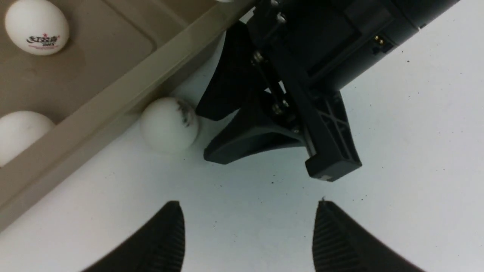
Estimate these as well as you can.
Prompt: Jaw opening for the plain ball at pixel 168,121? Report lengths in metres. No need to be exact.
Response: 0.04 m

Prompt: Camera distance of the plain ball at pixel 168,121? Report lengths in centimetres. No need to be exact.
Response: 25 cm

